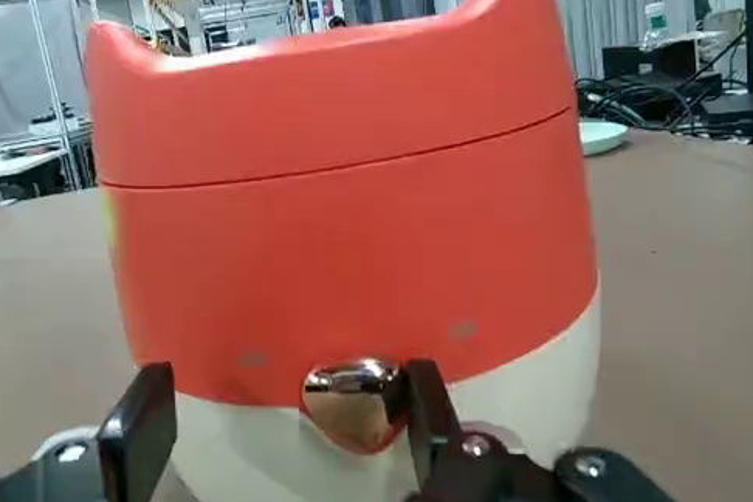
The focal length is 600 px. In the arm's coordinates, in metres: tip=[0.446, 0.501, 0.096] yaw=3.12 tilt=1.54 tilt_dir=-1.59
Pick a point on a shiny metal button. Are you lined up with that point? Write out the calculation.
Shiny metal button: at (354, 398)
Spot straight below the gripper: (293, 383)
Gap right in the image ~ 0.015 m
Gap up in the image ~ -0.005 m
Image right, in the arm's axes = (cos(yaw), sin(yaw)) = (cos(3.12), sin(3.12)) = (-1.000, 0.022)
Image up, in the arm's axes = (-sin(yaw), cos(yaw)) = (-0.022, -1.000)
Move = gap right * image right + gap up * image up = 0.015 * (-1.000, 0.022) + (-0.005) * (-0.022, -1.000) = (-0.015, 0.005) m
Goal = tip + move = (0.446, 0.501) + (-0.015, 0.005) = (0.431, 0.506) m
Length of the move = sqrt((-0.015)**2 + 0.005**2) = 0.016 m
Lined up (within 0.02 m)? 0.016 < 0.02, so yes
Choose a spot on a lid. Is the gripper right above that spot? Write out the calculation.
Lid: at (341, 93)
Spot straight below the gripper: (293, 383)
Gap right in the image ~ 0.024 m
Gap up in the image ~ -0.001 m
Image right, in the arm's axes = (cos(yaw), sin(yaw)) = (cos(3.12), sin(3.12)) = (-1.000, 0.022)
Image up, in the arm's axes = (-sin(yaw), cos(yaw)) = (-0.022, -1.000)
Move = gap right * image right + gap up * image up = 0.024 * (-1.000, 0.022) + (-0.001) * (-0.022, -1.000) = (-0.024, 0.002) m
Goal = tip + move = (0.446, 0.501) + (-0.024, 0.002) = (0.422, 0.503) m
Length of the move = sqrt((-0.024)**2 + 0.002**2) = 0.024 m
Lined up (within 0.02 m)? 0.024 >= 0.02, so no
